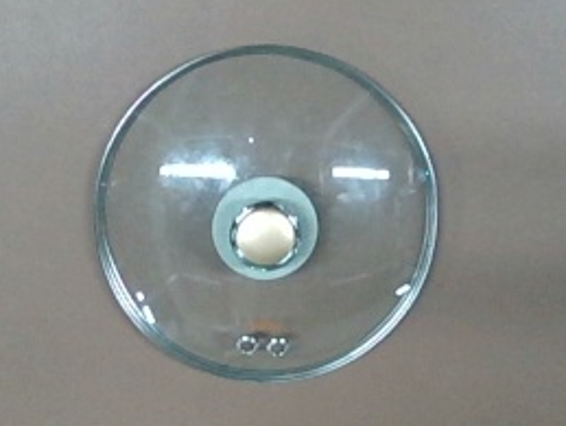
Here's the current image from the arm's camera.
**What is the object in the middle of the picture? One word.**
Lid

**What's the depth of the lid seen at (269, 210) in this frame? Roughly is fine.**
56 cm

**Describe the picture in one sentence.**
A round, clear glass lid with a metal rim and a central knob lies on a plain brownish surface.

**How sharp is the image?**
Slightly blurry

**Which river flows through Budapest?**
The Danube

